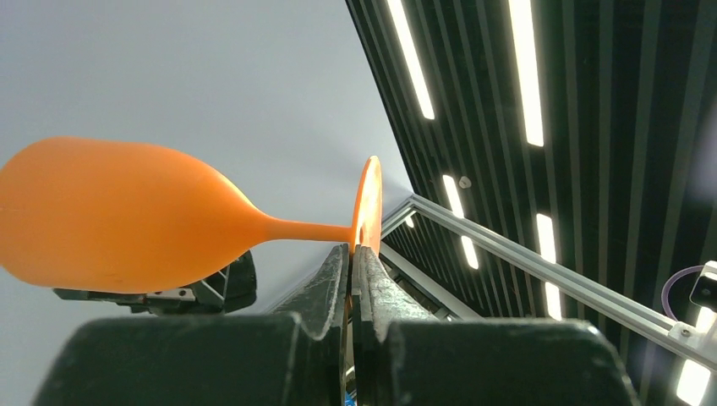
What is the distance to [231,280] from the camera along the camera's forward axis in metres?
0.415

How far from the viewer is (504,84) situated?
79.34 inches

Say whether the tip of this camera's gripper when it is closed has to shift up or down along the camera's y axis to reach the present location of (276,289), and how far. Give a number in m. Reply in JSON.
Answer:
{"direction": "down", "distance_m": 0.176}

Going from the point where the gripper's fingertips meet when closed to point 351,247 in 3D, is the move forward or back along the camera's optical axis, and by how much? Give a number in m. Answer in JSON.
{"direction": "back", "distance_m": 0.019}

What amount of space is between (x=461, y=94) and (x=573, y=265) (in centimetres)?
133.2

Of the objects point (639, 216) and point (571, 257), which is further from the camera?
point (571, 257)

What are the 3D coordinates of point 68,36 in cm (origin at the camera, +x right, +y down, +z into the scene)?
(-42.4, -24.7, 52.2)

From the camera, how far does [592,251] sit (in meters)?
2.201

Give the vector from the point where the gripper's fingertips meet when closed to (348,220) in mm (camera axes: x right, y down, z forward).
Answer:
(-26, 14, 741)

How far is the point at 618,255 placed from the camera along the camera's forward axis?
6.756 ft

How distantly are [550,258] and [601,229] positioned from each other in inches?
18.84

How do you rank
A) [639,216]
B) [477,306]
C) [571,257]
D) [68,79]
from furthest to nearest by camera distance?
[477,306] > [571,257] > [639,216] > [68,79]

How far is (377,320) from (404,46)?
2623 mm

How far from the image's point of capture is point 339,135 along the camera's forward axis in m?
0.788

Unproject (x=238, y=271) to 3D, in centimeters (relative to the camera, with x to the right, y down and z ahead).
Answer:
(-14.2, 7.4, 42.1)

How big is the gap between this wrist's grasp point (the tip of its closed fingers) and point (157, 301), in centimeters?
25.8

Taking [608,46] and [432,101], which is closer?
[608,46]

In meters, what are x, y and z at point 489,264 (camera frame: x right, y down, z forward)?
(1.194, 0.532, 3.363)

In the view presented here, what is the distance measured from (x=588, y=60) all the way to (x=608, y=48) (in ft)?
0.420

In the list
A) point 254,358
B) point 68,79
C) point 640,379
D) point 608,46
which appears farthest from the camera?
point 640,379

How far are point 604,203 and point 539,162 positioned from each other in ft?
1.334

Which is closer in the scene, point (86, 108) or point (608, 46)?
point (86, 108)

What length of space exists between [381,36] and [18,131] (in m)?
2.522

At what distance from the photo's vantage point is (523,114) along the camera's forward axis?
6.449 ft

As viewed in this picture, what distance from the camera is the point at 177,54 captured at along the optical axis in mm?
591

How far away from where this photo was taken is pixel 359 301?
0.285 feet

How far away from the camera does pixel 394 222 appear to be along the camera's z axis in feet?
3.082
